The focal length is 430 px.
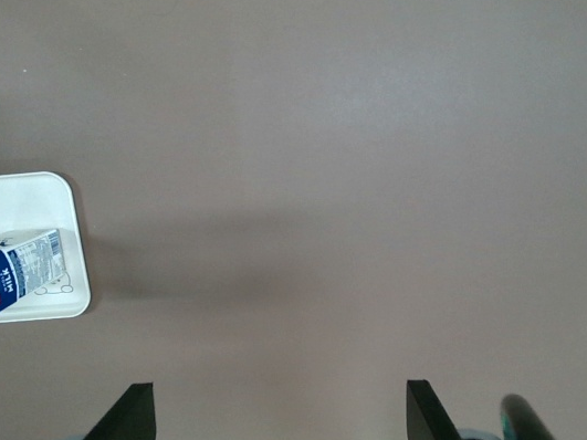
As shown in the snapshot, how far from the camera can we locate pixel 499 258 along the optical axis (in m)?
0.620

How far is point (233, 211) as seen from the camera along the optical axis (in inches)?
24.66

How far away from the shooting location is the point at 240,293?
2.121 feet

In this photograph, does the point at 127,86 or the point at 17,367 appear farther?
the point at 17,367

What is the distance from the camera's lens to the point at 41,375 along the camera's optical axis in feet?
2.247

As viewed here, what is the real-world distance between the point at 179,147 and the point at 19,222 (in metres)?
0.265

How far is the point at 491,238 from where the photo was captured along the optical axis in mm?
616

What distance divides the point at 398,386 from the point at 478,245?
0.827 ft

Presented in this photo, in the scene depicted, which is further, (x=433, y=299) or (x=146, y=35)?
(x=433, y=299)

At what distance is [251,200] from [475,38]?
14.93 inches

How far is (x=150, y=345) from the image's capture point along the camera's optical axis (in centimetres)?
66.7

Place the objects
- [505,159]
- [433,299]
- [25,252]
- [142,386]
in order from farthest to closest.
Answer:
[433,299]
[505,159]
[25,252]
[142,386]

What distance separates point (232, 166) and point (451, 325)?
0.406 meters

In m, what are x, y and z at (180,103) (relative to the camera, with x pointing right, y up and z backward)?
(-0.156, 0.162, -0.605)

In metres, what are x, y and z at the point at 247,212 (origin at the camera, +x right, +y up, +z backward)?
(-0.067, 0.010, -0.626)

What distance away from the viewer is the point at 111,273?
0.650 metres

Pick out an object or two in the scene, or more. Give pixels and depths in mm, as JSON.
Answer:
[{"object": "tray", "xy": [19, 198], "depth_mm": 631}]

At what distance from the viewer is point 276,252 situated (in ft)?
2.079
